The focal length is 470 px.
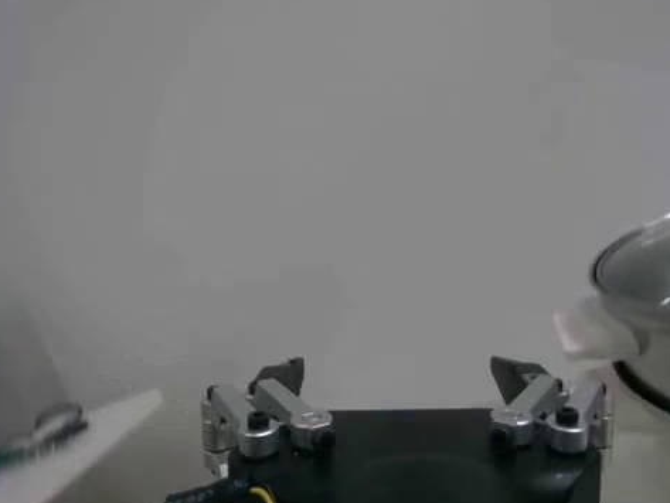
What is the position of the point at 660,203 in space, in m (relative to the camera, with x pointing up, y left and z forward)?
(0.061, -0.410, 0.550)

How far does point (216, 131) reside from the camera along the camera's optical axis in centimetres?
64.5

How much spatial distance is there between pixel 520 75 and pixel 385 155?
0.633 feet

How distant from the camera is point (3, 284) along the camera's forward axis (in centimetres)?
74.3

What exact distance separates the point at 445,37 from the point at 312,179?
0.805 feet

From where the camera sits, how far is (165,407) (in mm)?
727

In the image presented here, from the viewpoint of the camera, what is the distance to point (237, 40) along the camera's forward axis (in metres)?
0.620

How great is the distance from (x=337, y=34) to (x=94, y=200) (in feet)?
1.360

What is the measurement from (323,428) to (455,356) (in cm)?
51.4

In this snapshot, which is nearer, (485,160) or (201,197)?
(485,160)

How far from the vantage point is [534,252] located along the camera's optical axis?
59.1 centimetres

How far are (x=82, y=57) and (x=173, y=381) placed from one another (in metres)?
0.474

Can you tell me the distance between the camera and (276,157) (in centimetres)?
63.5

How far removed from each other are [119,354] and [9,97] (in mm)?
398

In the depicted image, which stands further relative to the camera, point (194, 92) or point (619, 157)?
point (194, 92)

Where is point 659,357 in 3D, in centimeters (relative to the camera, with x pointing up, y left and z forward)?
(-6.5, -19.9, 26.6)

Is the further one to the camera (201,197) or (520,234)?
(201,197)

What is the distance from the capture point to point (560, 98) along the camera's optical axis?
55.5cm

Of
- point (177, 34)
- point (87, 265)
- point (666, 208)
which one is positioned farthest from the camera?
point (87, 265)

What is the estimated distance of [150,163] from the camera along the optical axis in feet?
2.198

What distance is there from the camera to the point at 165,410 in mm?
727

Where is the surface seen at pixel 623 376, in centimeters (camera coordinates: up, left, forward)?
(-9.0, -20.8, 31.6)

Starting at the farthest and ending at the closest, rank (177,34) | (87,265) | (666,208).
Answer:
(87,265) → (177,34) → (666,208)
